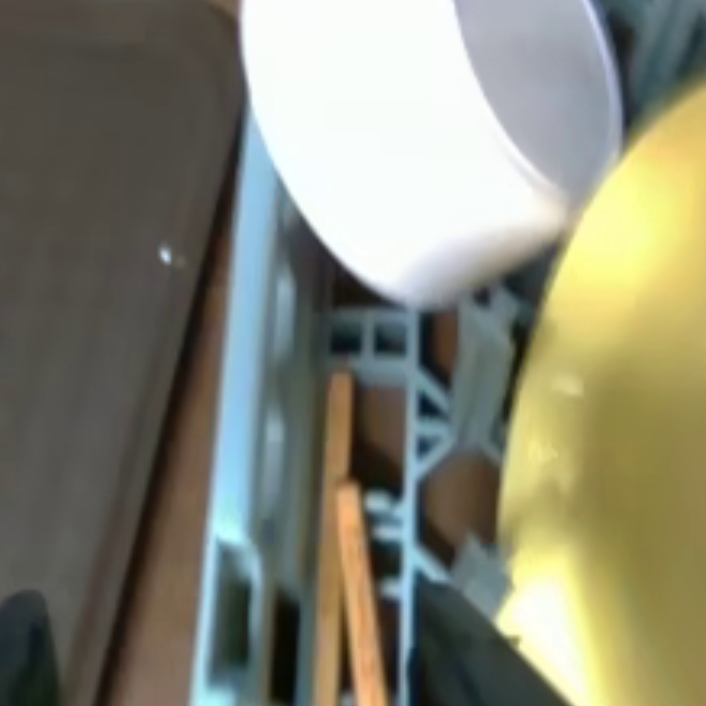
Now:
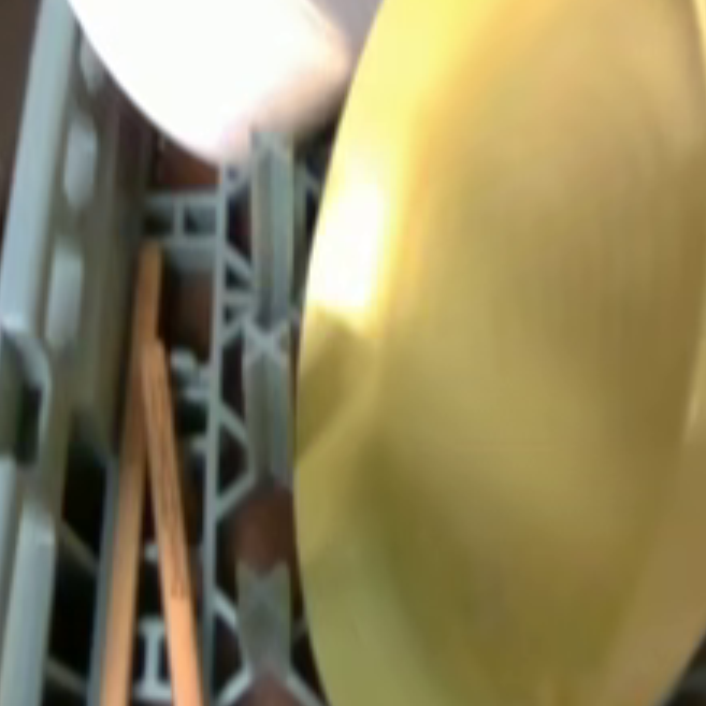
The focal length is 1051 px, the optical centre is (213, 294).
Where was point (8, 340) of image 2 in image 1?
[223, 548]
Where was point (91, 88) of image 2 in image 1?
[288, 231]
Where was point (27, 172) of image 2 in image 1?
[238, 341]
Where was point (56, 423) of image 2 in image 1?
[265, 613]
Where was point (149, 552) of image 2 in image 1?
[347, 704]
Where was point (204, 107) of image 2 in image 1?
[411, 259]
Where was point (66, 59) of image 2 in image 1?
[270, 220]
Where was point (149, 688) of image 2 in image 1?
out of view
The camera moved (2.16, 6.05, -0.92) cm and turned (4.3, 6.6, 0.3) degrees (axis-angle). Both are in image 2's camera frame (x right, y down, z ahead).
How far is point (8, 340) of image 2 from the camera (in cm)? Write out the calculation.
In image 1: (223, 548)
Lens distortion: small
Corrected for the turn = (223, 548) rotated by (-4.3, -6.6, -0.3) degrees = (102, 635)
Shift in y = 635 - 340 = 295 px
Pixels from centre = 635 - 294 = 341 px
Depth = (focal length × move down - pixels from centre × move ahead) / shift = (1051 × 6.05 - 341 × (-0.92)) / 295 = (6358.55 - (-313.72)) / 295 = 6672.27 / 295 = 22.6 cm
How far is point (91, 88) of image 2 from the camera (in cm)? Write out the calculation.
In image 1: (288, 231)
Lens distortion: small
Corrected for the turn = (288, 231) rotated by (-4.3, -6.6, -0.3) degrees = (167, 310)
Shift in y = 310 - 88 = 222 px
Pixels from centre = 310 - 294 = 16 px
Depth = (focal length × move down - pixels from centre × move ahead) / shift = (1051 × 6.05 - 16 × (-0.92)) / 222 = (6358.55 - (-14.72)) / 222 = 6373.27 / 222 = 28.7 cm
